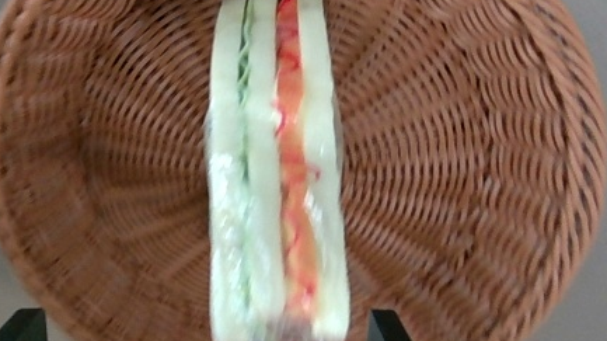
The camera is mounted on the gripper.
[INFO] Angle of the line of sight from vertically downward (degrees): 25
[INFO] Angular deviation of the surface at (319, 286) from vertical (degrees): 49
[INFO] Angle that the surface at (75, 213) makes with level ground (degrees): 56
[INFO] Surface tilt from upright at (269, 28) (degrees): 40
